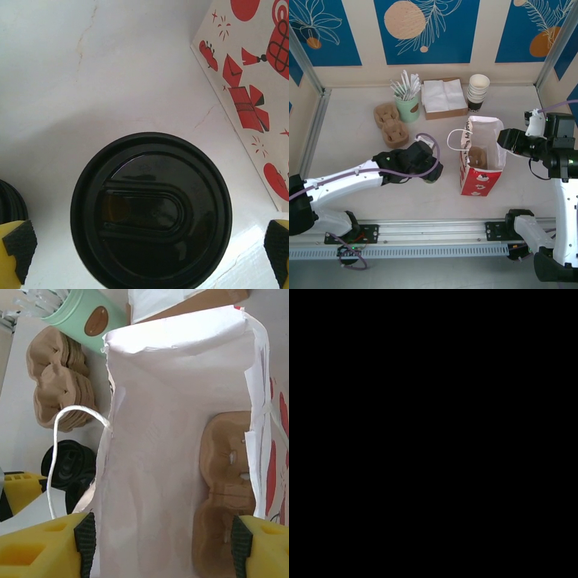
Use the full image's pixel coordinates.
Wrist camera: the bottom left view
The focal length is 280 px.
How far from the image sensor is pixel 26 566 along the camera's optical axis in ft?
0.20

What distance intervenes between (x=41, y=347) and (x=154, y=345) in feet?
1.55

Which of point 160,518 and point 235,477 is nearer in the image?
point 160,518

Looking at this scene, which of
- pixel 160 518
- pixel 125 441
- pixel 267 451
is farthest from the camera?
pixel 160 518

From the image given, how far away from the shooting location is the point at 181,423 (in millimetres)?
336

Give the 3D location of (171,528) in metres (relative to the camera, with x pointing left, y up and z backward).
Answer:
(-0.031, -0.108, -0.323)

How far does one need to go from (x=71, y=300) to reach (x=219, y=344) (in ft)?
1.18

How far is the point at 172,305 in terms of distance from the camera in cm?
46.0

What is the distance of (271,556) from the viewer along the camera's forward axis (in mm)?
63

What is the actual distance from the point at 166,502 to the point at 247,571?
0.24 metres

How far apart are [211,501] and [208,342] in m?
0.23

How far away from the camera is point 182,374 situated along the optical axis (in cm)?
25.0

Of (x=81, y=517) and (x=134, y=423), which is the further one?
(x=134, y=423)

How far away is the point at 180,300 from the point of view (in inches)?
17.84

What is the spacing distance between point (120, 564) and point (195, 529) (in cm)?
13.7

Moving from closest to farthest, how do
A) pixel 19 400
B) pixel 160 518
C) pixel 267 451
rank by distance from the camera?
pixel 267 451
pixel 160 518
pixel 19 400

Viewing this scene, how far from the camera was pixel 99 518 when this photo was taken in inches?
8.75

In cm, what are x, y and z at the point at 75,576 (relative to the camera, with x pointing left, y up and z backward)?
(1.9, -3.9, -7.8)

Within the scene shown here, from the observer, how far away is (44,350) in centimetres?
60.3

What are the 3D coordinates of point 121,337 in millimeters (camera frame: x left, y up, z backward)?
(17, 72, -210)

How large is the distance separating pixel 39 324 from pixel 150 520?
0.72 m

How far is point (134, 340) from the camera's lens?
20.6 cm

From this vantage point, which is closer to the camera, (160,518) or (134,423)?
(134,423)
